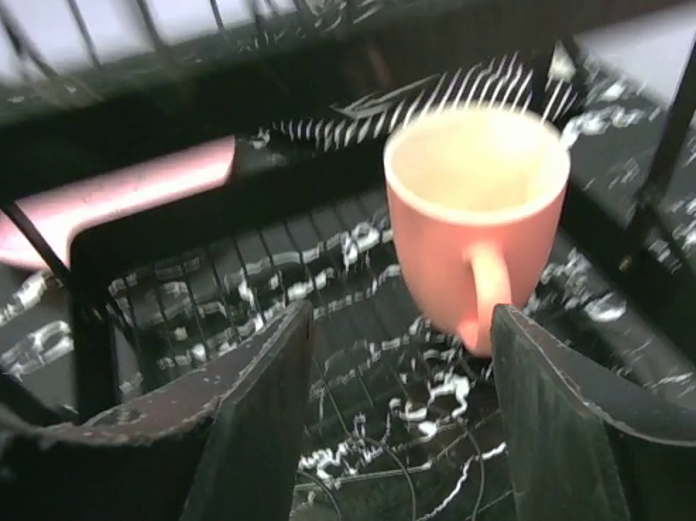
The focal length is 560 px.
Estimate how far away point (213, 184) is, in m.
0.340
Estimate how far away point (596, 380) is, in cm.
9.0
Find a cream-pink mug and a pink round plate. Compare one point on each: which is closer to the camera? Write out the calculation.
Cream-pink mug: pixel (476, 172), depth ~ 27.0 cm
Pink round plate: pixel (68, 209), depth ~ 42.3 cm
Depths: 27.0 < 42.3
Closer to the camera: cream-pink mug
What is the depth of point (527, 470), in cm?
10.7
